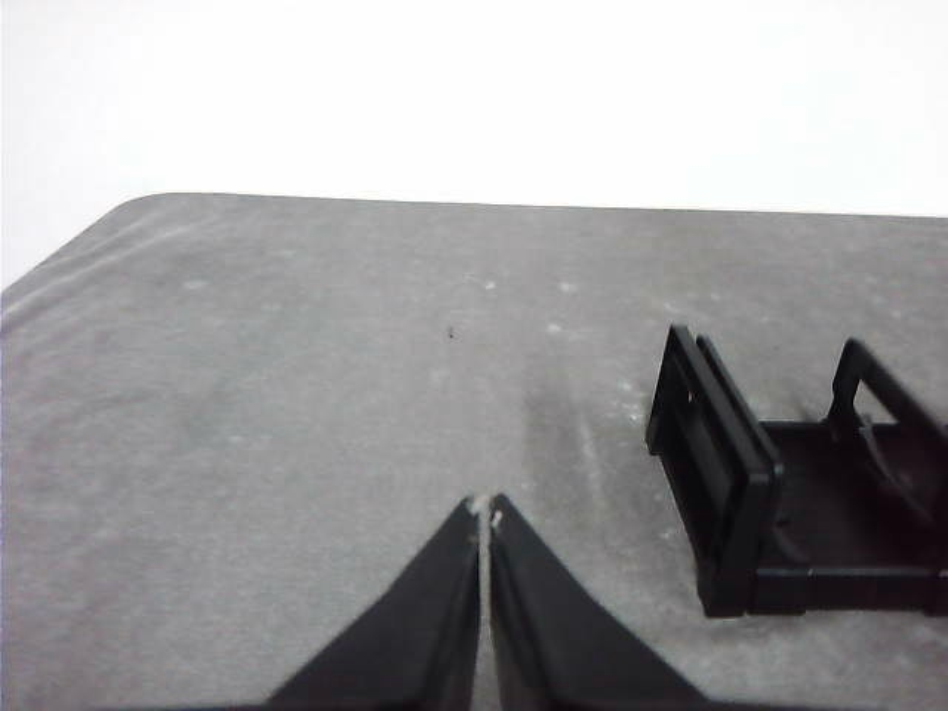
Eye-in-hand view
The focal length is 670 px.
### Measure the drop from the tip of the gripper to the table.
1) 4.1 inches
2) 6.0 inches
2) 6.0 inches

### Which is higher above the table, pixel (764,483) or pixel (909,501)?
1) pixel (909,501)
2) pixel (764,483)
2) pixel (764,483)

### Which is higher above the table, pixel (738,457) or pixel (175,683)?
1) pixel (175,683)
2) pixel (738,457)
2) pixel (738,457)

